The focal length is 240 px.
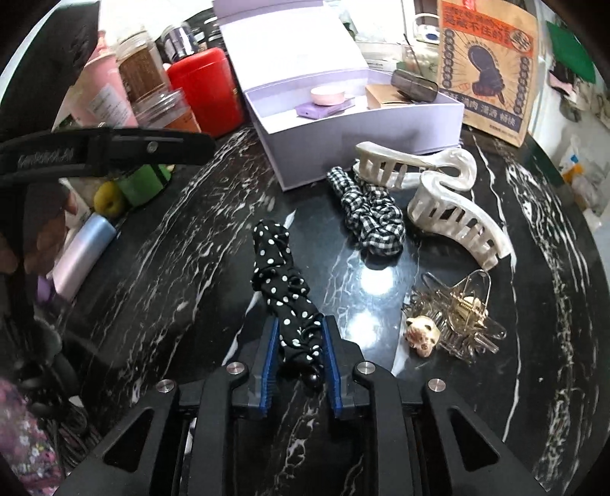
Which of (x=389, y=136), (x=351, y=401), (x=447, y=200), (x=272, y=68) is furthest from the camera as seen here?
(x=272, y=68)

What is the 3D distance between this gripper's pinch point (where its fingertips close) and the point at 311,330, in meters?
0.020

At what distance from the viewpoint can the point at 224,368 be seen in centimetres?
7.6

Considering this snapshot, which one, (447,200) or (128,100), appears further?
(128,100)

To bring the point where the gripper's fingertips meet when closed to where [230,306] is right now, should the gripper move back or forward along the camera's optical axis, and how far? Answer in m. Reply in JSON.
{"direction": "forward", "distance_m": 0.021}

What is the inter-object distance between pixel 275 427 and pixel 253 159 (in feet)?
0.872

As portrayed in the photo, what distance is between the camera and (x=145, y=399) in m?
0.055

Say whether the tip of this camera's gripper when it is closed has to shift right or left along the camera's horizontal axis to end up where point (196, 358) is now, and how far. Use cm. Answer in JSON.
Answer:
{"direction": "left", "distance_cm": 6.9}

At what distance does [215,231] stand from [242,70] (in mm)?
296

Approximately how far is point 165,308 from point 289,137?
0.549 ft

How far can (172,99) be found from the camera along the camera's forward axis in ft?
0.718

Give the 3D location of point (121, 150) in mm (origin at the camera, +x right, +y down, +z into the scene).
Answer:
(-67, -41, 61)

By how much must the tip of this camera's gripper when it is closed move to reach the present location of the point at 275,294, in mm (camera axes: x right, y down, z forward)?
(-14, -19, -11)

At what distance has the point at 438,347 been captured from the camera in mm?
109

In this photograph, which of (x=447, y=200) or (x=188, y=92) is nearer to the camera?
(x=447, y=200)

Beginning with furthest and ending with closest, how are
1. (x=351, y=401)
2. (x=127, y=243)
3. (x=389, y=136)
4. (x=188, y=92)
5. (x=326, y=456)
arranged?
(x=188, y=92)
(x=127, y=243)
(x=389, y=136)
(x=326, y=456)
(x=351, y=401)

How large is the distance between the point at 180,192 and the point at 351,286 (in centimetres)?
23.3

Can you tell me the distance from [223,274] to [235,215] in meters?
0.062

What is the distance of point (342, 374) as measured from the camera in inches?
2.99

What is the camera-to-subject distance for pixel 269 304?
0.388 feet

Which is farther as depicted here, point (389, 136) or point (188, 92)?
point (188, 92)

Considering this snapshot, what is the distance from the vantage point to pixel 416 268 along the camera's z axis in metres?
0.141

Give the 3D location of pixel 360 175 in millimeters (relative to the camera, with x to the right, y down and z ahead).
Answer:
(44, -62, 161)

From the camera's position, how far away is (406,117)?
6.89 inches

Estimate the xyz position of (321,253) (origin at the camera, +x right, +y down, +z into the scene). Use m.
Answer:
(0.014, -0.005, 0.162)

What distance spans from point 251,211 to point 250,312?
9.6 cm

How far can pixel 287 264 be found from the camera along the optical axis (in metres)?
0.130
